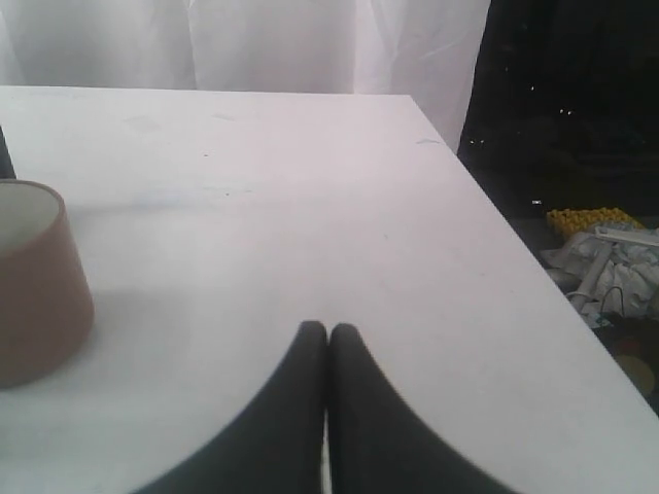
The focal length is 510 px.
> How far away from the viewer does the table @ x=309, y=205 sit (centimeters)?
Roughly 48 centimetres from the viewpoint.
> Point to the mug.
x=35, y=283
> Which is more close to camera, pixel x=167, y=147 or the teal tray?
I don't see the teal tray anywhere in the frame.
